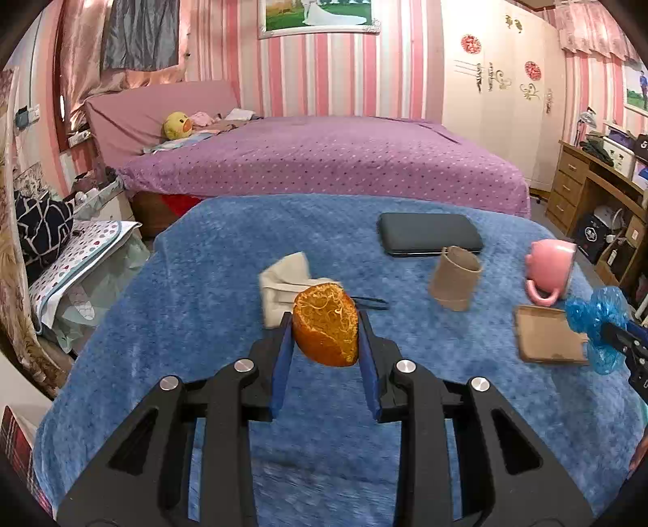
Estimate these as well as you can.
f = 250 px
the surface at (379, 254) depth from viewpoint	31.5 cm.
the surface at (190, 292) to the surface at (183, 128) straight line	172.4 cm.
Euclidean distance the surface at (203, 256) to the surface at (444, 252)	29.2 cm.
sensor-to-surface at (444, 252) distance	23.1 cm.
depth diff the surface at (190, 292) - the surface at (439, 350)	5.6 cm.
depth reading for the surface at (203, 256)	30.9 cm.
